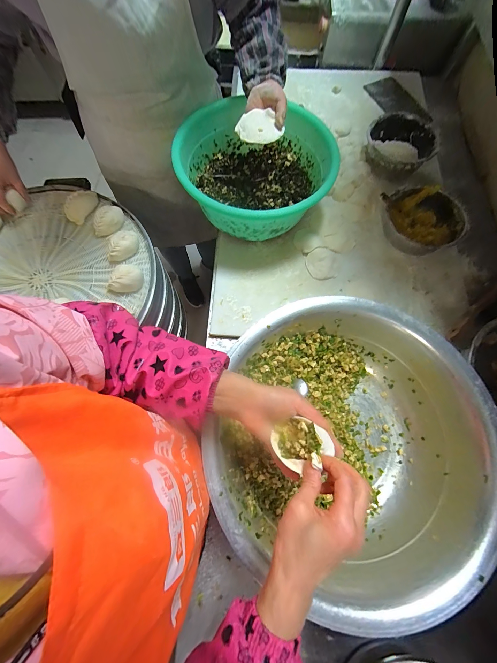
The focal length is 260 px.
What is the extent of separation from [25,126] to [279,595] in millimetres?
2315

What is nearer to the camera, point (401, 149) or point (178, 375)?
point (178, 375)

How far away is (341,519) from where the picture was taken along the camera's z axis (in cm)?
23.9

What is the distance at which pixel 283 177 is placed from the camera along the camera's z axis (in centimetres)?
69.8

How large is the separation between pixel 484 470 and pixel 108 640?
531 mm

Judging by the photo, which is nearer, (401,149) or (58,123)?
(401,149)

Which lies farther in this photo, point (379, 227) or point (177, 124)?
point (379, 227)

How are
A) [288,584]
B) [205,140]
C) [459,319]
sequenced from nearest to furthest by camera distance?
[288,584]
[459,319]
[205,140]

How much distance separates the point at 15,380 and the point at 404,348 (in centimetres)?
56.9

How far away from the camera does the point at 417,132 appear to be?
692mm

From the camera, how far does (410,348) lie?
1.630 ft

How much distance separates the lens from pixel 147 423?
29.1 cm

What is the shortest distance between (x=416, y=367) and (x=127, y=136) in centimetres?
81.1

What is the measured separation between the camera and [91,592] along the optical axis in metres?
0.140

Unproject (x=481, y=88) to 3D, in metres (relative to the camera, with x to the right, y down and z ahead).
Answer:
(0.724, -0.755, 0.797)

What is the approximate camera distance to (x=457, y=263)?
660mm

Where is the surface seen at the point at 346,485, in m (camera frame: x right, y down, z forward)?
(0.099, 0.155, 0.257)

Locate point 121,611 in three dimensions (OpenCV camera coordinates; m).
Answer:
(-0.079, 0.173, 0.159)

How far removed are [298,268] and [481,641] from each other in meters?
0.784

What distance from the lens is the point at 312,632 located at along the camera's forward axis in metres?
0.448

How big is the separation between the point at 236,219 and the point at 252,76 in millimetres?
273

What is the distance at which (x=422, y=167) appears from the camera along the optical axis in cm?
71.2

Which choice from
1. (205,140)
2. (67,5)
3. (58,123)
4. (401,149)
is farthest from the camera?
(58,123)
